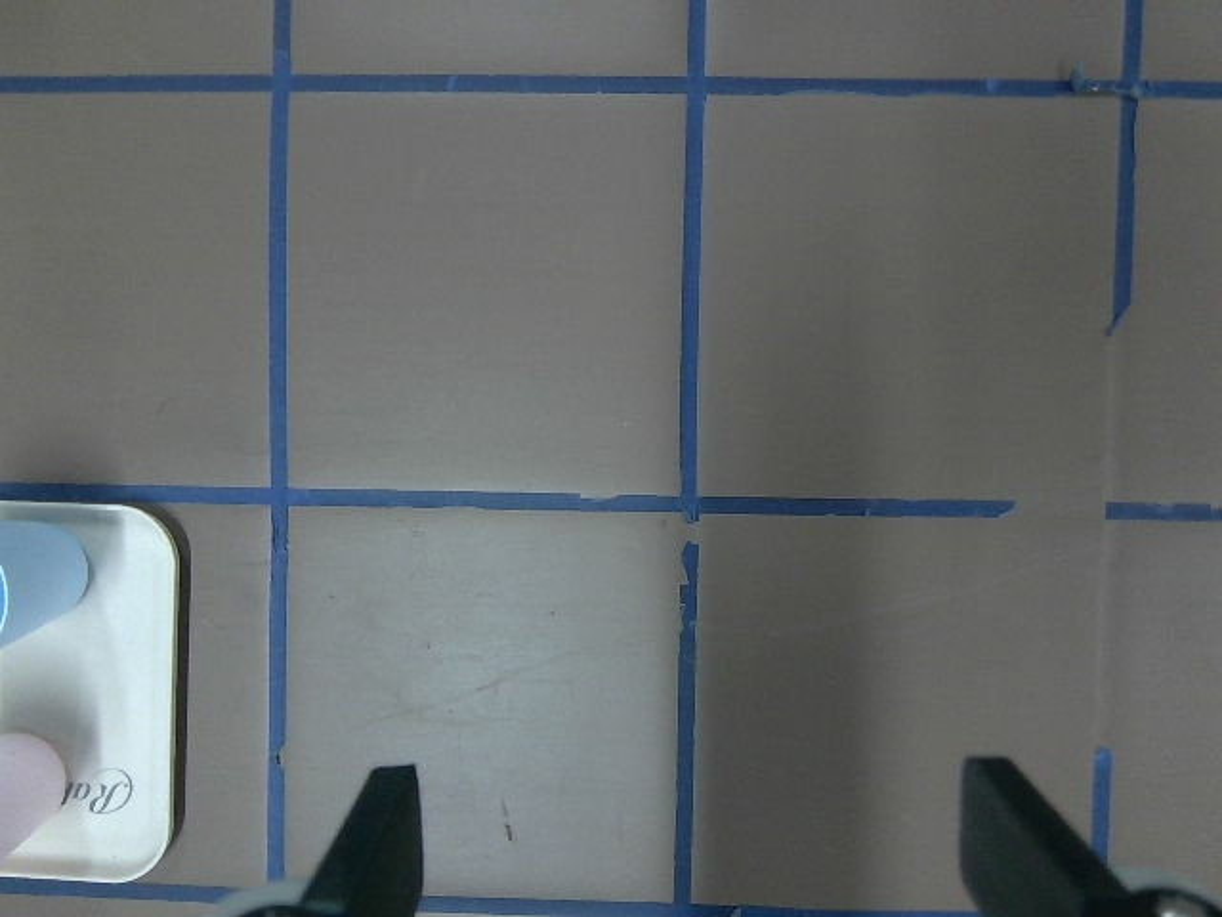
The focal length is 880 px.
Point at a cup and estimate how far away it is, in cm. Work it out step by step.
Pixel: (44, 564)
Opposite edges: (44, 524), (44, 623)
Apparent size = 623 - 524 = 99 px
True size ≈ 5.7 cm
Depth = focal length · true size / apparent size = 880 · 5.7 / 99 = 50.7 cm
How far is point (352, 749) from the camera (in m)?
0.522
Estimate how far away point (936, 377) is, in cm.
50.5
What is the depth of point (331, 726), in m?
0.521
